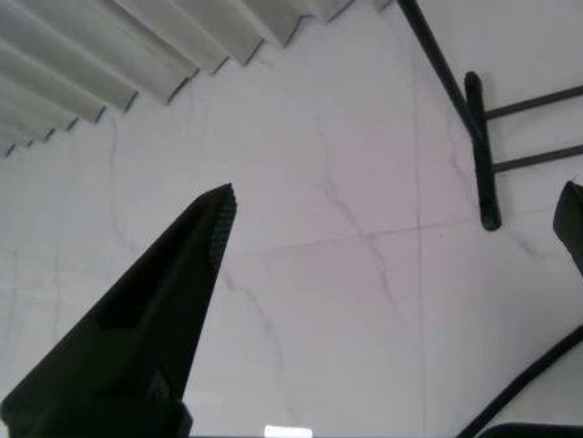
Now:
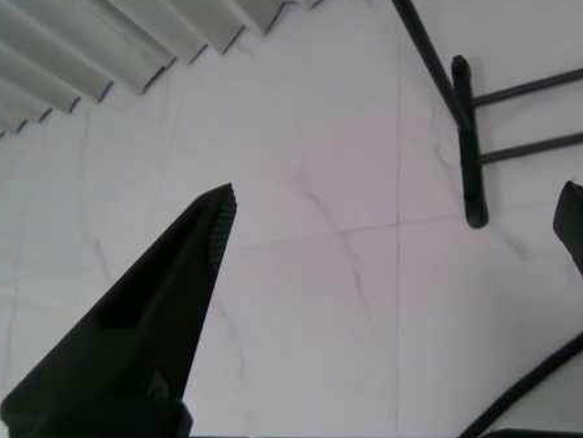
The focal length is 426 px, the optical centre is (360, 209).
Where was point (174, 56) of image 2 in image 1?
[197, 68]
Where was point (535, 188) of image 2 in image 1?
[543, 196]
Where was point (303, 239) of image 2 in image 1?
[331, 243]
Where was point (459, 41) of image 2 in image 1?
[470, 56]
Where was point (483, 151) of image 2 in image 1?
[495, 160]
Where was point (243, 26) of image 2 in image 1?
[263, 39]
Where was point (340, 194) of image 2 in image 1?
[364, 200]
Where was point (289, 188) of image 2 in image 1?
[315, 195]
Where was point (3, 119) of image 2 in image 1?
[30, 128]
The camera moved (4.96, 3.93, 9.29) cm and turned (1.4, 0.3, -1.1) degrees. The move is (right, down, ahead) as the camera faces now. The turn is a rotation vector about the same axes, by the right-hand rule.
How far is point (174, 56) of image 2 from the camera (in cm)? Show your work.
Same point in image 1: (197, 68)
Lens distortion: small
With the camera's turn undone = (197, 68) rotated by (-1.4, -0.3, 1.1) degrees = (198, 76)
Disparity in x = 198 − 174 = 24 px
Pixels from centre = 198 − 360 = -162 px
Depth = (focal length × move right − pixels from centre × move ahead) / disparity = (426 × 4.96 − (-162) × 9.29) / 24 = (2112.96 − (-1504.98)) / 24 = 3617.94 / 24 = 150.7 cm
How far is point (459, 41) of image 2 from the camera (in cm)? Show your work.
Same point in image 1: (470, 56)
Lens distortion: small
With the camera's turn undone = (470, 56) rotated by (-1.4, -0.3, 1.1) degrees = (470, 70)
Disparity in y = 70 − 41 = 29 px
Pixels from centre = 70 − 209 = -139 px
Depth = (focal length × move down − pixels from centre × move ahead) / disparity = (426 × 3.93 − (-139) × 9.29) / 29 = (1674.18 − (-1291.31)) / 29 = 2965.49 / 29 = 102.3 cm
